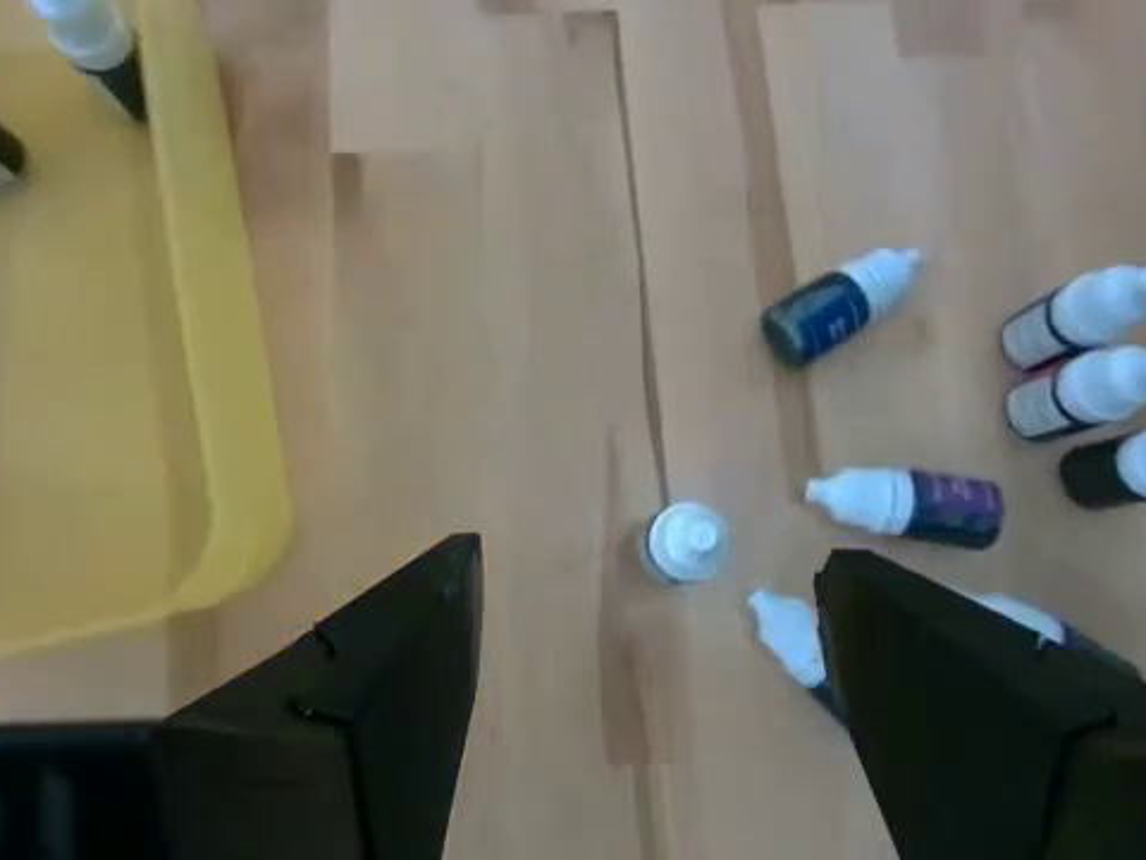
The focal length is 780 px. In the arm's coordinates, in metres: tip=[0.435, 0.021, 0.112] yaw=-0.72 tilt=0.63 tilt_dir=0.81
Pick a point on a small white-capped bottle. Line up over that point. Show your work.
Small white-capped bottle: pixel (1085, 318)
Where the gripper would land: (619, 614)
Error right in the picture ≈ 0.116 m
Error up in the picture ≈ 0.070 m
Picture right, in the arm's axes = (cos(yaw), sin(yaw)) = (cos(-0.72), sin(-0.72)) = (0.752, -0.659)
Picture up, in the arm's axes = (-sin(yaw), cos(yaw)) = (0.659, 0.752)
Move = error right × picture right + error up × picture up = 0.116 × (0.752, -0.659) + 0.070 × (0.659, 0.752) = (0.133, -0.024) m
New position = tip + move = (0.435, 0.021) + (0.133, -0.024) = (0.568, -0.003) m
Distance to move = √(0.133² + (-0.024)²) = 0.135 m
Lined up before moving (within 0.02 m)? 0.135 ≥ 0.02, so no
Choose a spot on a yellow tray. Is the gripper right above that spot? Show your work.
Yellow tray: pixel (44, 373)
Where the gripper would land: (619, 614)
Error right in the picture ≈ -0.155 m
Error up in the picture ≈ 0.062 m
Picture right, in the arm's axes = (cos(yaw), sin(yaw)) = (cos(-0.72), sin(-0.72)) = (0.752, -0.659)
Picture up, in the arm's axes = (-sin(yaw), cos(yaw)) = (0.659, 0.752)
Move = error right × picture right + error up × picture up = -0.155 × (0.752, -0.659) + 0.062 × (0.659, 0.752) = (-0.076, 0.149) m
New position = tip + move = (0.435, 0.021) + (-0.076, 0.149) = (0.359, 0.170) m
Distance to move = √((-0.076)² + 0.149²) = 0.167 m
Lined up (within 0.02 m)? 0.167 ≥ 0.02, so no
